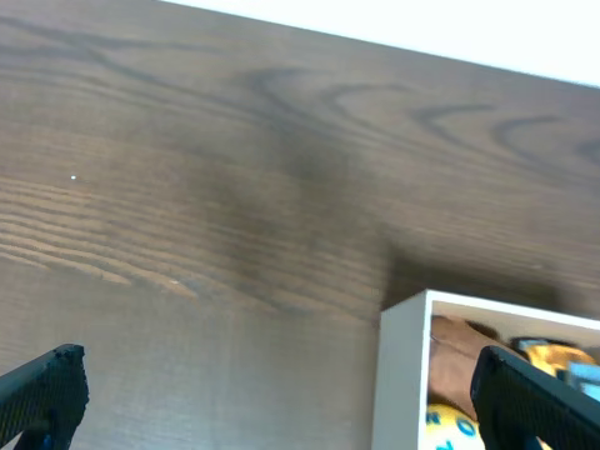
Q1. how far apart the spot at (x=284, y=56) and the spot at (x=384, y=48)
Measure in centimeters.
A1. 12.7 cm.

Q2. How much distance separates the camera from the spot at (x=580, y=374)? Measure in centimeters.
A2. 31.6 cm.

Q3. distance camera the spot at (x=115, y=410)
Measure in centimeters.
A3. 32.0 cm.

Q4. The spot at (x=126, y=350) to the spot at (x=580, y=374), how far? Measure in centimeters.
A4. 36.0 cm.

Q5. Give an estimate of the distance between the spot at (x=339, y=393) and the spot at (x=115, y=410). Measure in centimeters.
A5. 18.7 cm.

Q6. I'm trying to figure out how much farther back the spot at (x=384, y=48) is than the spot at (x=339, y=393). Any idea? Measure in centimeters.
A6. 15.4 cm.

